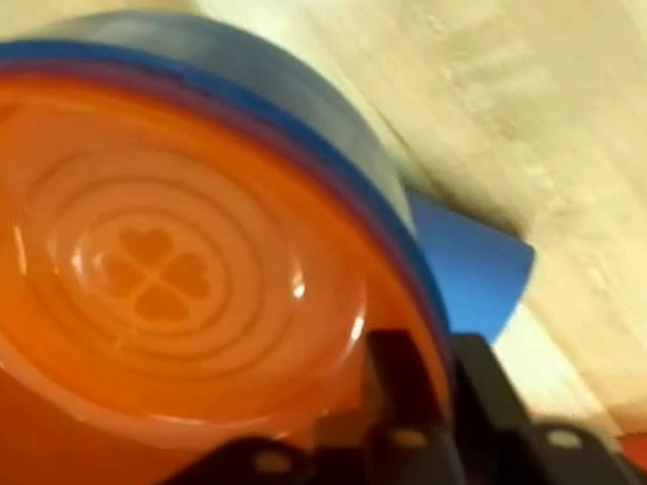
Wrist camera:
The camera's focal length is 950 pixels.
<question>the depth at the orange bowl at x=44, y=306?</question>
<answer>about 7.8 in</answer>
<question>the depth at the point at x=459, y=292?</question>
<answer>about 11.3 in</answer>
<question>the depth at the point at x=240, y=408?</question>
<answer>about 8.2 in</answer>
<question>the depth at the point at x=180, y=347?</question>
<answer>about 8.0 in</answer>
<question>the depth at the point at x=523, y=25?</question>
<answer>about 10.4 in</answer>
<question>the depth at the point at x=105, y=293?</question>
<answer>about 7.8 in</answer>
